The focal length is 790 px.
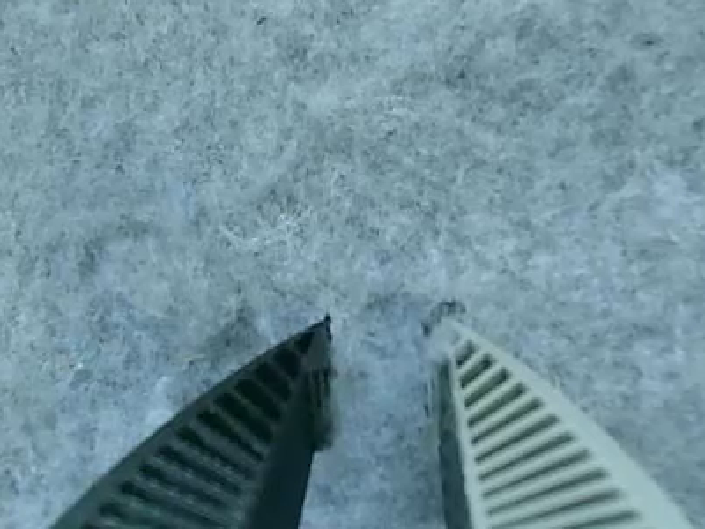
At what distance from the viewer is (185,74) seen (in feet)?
0.478

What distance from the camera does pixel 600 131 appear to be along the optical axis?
0.381 feet

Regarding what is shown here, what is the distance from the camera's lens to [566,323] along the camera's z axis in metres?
0.120

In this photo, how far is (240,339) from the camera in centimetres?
14.3

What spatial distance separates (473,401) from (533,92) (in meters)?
0.047

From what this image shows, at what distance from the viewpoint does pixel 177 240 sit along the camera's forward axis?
148 mm

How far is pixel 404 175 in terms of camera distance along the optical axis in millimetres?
129

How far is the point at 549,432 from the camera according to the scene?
0.100 metres

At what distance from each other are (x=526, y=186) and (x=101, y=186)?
8.2cm

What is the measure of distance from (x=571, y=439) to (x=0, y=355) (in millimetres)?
121

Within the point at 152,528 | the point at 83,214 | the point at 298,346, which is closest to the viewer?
the point at 152,528

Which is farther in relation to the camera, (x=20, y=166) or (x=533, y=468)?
(x=20, y=166)

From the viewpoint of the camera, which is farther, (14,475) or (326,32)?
(14,475)

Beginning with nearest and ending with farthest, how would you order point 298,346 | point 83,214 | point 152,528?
point 152,528 < point 298,346 < point 83,214

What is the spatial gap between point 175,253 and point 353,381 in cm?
4.2

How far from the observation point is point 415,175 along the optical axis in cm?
12.8

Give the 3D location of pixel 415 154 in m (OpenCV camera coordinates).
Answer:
(0.010, -0.018, 0.128)

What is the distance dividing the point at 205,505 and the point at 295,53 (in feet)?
0.258

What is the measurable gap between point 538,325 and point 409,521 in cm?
3.9

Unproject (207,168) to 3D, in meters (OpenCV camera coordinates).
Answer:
(-0.026, -0.017, 0.144)

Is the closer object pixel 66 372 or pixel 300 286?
pixel 300 286

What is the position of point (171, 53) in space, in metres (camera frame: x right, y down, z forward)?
(-0.034, -0.039, 0.147)

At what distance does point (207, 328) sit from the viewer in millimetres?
146
